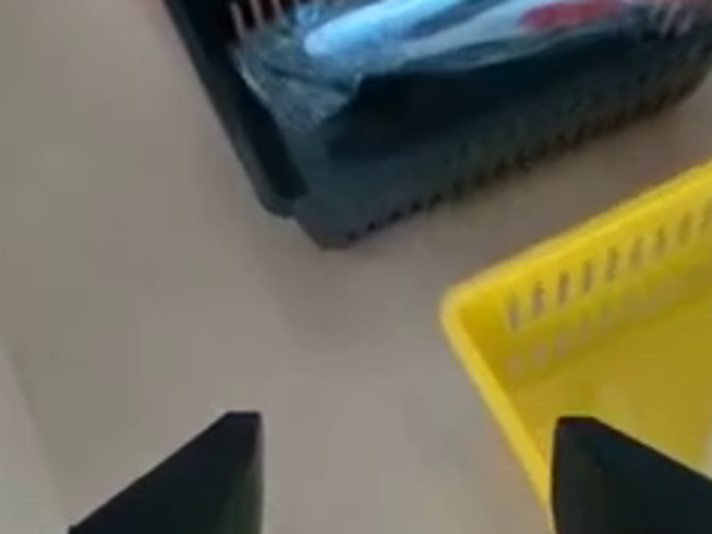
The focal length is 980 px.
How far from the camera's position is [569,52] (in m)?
0.311

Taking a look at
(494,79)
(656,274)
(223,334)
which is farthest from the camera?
(494,79)

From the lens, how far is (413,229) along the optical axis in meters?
0.301

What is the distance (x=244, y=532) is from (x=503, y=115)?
7.27 inches

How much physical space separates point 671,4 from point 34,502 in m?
0.222

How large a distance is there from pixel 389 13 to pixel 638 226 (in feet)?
0.341

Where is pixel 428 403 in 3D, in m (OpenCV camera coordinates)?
(0.020, 0.039, 0.274)

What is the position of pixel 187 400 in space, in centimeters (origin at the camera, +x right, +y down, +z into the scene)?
(-4.9, 3.9, 28.0)

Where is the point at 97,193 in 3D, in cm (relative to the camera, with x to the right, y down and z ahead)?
(-8.5, -2.4, 31.7)

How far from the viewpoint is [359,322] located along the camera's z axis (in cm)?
28.7

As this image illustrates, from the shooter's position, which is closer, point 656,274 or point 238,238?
point 656,274

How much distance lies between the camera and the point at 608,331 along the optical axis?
0.271 m

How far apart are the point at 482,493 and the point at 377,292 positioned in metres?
0.067

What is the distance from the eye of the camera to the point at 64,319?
29.6cm

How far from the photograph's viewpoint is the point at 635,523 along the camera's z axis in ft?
0.277

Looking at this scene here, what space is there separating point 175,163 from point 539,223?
0.119 metres

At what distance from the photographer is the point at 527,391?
271mm

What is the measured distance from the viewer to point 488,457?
0.869 feet

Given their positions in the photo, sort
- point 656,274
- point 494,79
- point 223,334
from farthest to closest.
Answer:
point 494,79, point 223,334, point 656,274

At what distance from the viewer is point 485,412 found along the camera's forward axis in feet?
0.890

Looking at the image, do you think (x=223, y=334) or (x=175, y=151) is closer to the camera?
(x=223, y=334)

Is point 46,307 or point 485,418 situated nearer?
point 485,418
